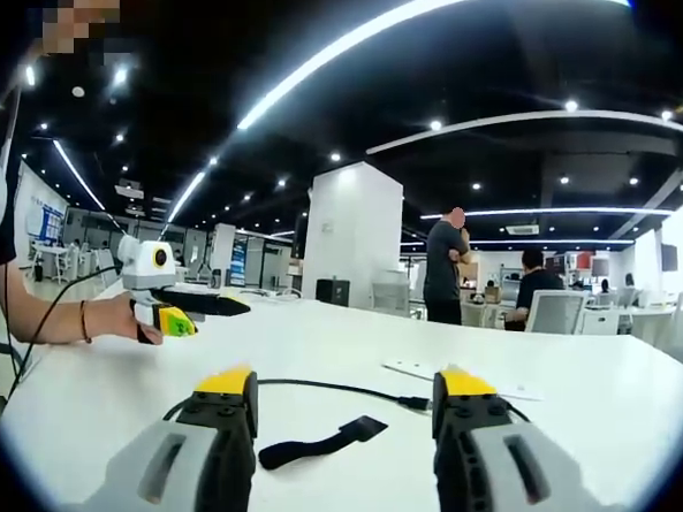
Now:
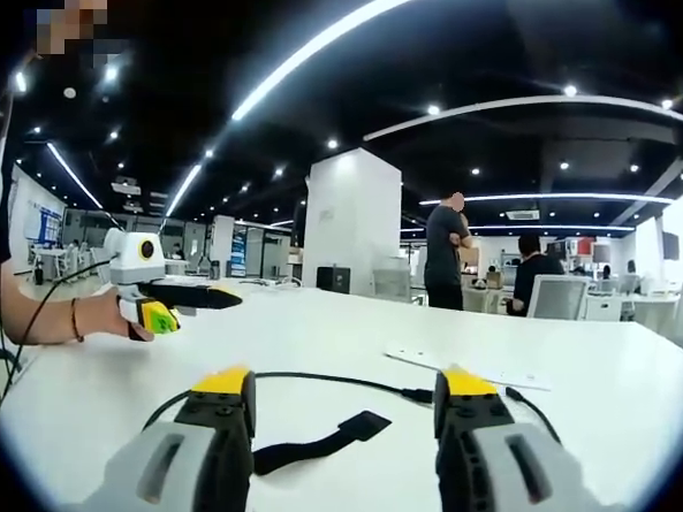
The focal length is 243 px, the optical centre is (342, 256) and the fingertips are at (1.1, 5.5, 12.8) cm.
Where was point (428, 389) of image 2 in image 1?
[424, 397]
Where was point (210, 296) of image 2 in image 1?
[219, 303]
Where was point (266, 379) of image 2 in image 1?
[268, 385]
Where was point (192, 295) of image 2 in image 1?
[203, 302]
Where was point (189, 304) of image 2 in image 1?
[199, 310]
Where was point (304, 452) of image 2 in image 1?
[308, 450]
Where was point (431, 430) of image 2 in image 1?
[428, 432]
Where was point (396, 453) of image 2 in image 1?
[393, 456]
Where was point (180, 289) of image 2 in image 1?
[191, 296]
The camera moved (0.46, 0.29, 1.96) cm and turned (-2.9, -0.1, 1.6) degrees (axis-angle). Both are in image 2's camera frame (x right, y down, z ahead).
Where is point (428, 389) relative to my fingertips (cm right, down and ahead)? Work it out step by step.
Match in image 1: (424, 397)
Lens distortion: too large to triangulate
Depth by eye: about 26.5 cm
Right of the camera: about 11.1 cm
Down from the camera: about 17.1 cm
From the fingertips = (right, down, depth) - fingertips = (11.1, 17.1, 26.5) - (1.1, 5.5, 12.8) = (10.0, 11.6, 13.7) cm
Is that point where the fingertips would close? no
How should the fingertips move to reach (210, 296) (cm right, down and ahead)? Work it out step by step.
Match in image 1: (219, 303)
Lens distortion: too large to triangulate
Depth by eye: about 26.5 cm
Right of the camera: about -16.3 cm
Down from the camera: about 4.9 cm
From the fingertips = (right, down, depth) - fingertips = (-16.3, 4.9, 26.5) - (1.1, 5.5, 12.8) = (-17.4, -0.6, 13.7) cm
Is that point where the fingertips would close? no
